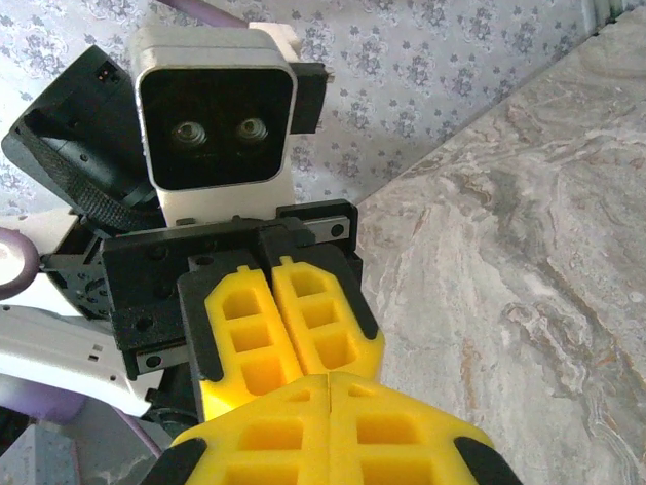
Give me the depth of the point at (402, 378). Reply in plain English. About 16.9 in from the camera.
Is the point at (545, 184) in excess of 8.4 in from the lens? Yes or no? yes
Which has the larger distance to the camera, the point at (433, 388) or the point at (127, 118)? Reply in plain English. That would be the point at (433, 388).
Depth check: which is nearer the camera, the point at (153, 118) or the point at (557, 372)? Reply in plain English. The point at (153, 118) is closer.
